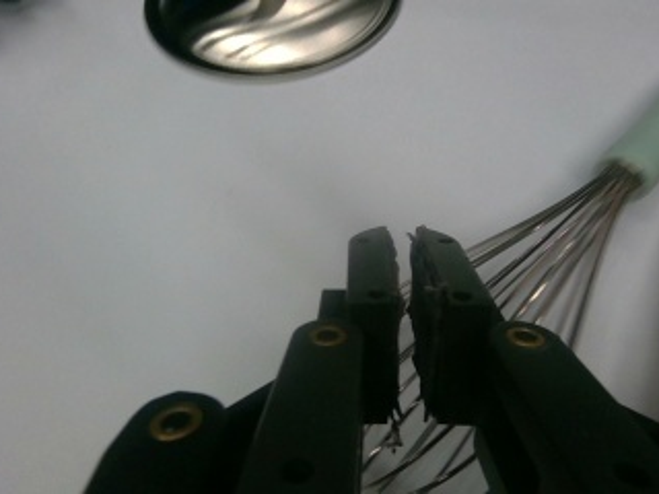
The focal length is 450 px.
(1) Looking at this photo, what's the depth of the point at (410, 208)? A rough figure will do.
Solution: ~19 cm
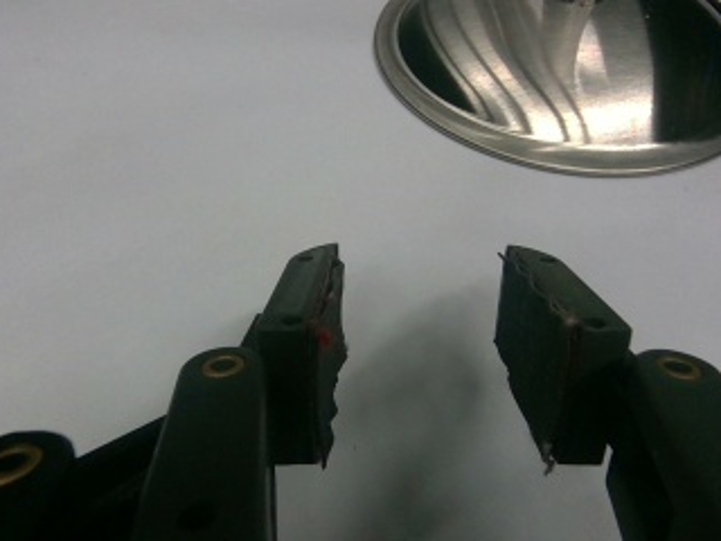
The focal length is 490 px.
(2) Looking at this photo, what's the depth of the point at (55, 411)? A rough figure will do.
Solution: ~11 cm
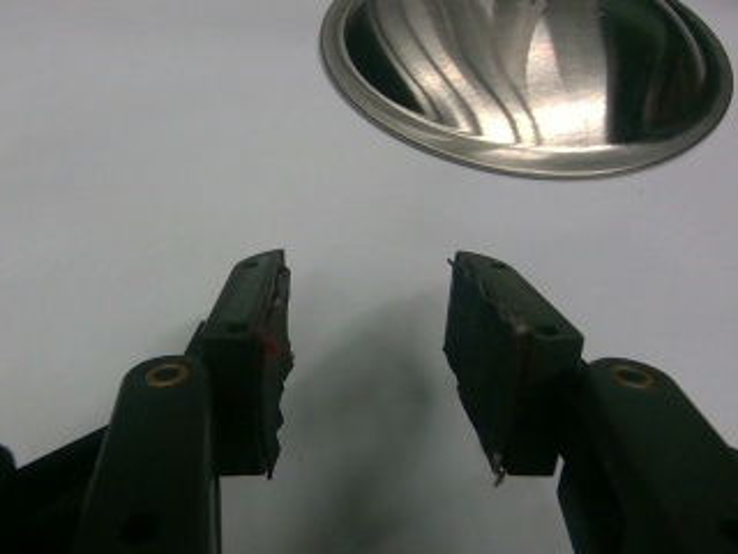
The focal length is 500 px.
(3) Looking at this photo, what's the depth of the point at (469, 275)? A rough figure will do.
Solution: ~9 cm
